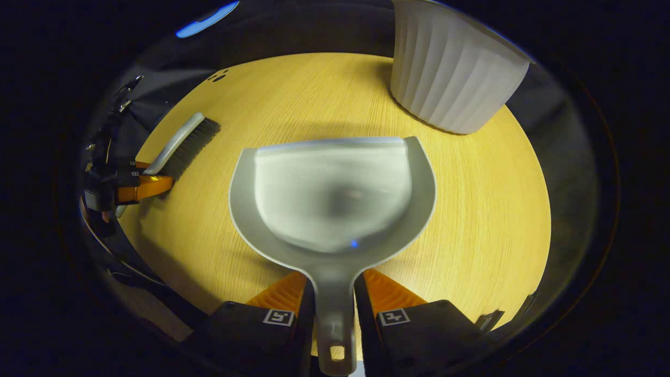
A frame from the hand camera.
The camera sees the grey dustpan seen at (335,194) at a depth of 18.2 centimeters.
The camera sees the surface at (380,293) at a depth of 9.2 centimeters.
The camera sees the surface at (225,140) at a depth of 24.4 centimeters.
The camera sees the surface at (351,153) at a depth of 19.1 centimeters.
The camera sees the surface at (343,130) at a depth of 22.5 centimeters.
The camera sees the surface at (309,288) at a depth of 10.1 centimeters.
